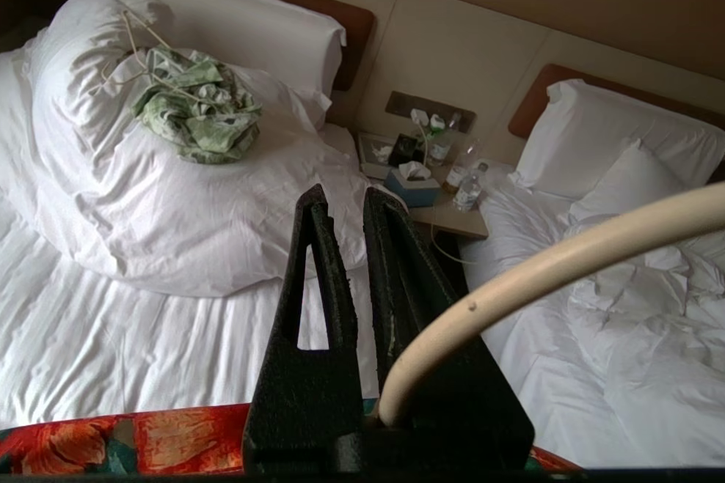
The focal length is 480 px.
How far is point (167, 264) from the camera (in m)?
0.989
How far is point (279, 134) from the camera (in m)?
1.143
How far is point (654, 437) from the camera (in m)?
0.981
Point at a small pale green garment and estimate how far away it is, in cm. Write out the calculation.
Location: (197, 108)
Edges: (146, 62), (247, 149)
Size in the image = √((247 − 146)² + (149 − 62)²) = 133 px
Physical size ≈ 28.3 cm
Depth = focal length × physical size ÷ size in the image = 480 × 28.3 ÷ 133 = 102.1 cm
